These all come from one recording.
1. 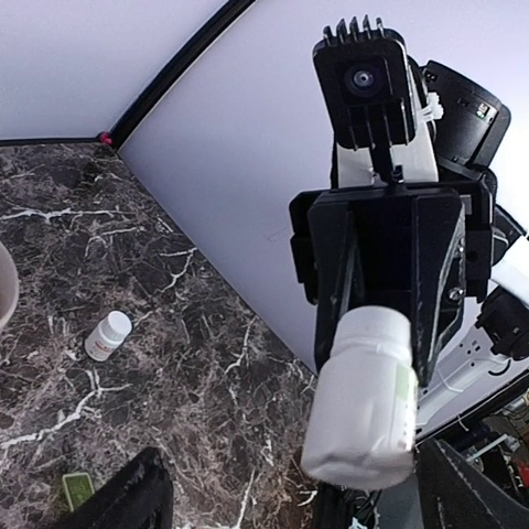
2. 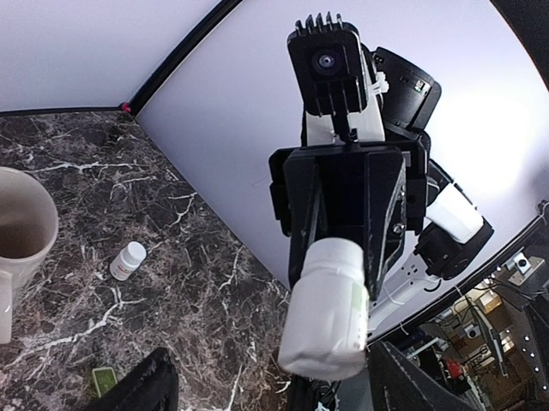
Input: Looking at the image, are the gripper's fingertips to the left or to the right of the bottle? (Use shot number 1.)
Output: right
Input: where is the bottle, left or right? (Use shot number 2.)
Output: left
